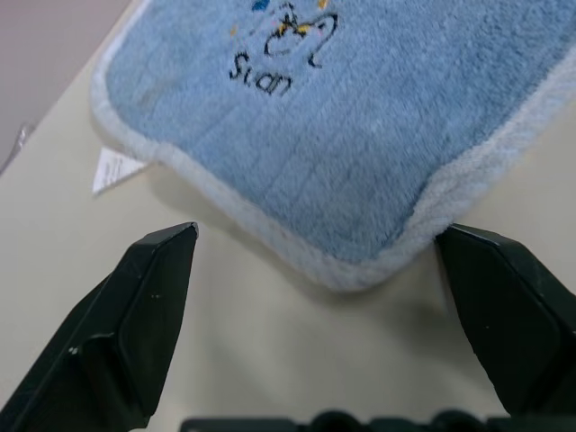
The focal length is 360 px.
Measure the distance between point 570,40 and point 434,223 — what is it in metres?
0.065

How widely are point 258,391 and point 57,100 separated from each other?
8.79 inches

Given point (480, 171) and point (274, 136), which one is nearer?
point (480, 171)

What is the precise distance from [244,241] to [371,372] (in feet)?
0.194

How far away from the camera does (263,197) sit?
12.7cm

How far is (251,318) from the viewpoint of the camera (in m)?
0.118

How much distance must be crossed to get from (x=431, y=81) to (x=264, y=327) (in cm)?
9.5

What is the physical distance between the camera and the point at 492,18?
10.9cm

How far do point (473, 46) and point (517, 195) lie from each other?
4.9cm

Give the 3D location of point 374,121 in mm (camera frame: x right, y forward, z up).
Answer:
(29, 116, 31)

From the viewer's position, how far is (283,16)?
0.156 metres

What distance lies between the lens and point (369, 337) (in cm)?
10.0

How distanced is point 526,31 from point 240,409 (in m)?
0.143

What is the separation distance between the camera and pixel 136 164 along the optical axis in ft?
0.556

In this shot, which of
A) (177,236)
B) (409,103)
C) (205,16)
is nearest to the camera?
(177,236)

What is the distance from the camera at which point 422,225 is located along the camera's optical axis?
100 mm

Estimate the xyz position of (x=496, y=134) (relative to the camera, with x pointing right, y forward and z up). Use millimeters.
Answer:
(59, 100, 24)

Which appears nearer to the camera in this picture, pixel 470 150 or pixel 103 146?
pixel 470 150

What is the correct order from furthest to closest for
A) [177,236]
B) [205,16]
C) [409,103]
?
[205,16] → [409,103] → [177,236]

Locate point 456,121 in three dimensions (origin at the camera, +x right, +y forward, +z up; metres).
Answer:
(0.050, 0.104, 0.028)

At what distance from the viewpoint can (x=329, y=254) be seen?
0.361 ft

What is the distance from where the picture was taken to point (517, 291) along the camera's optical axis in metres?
0.067

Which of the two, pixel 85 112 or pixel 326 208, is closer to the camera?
pixel 326 208
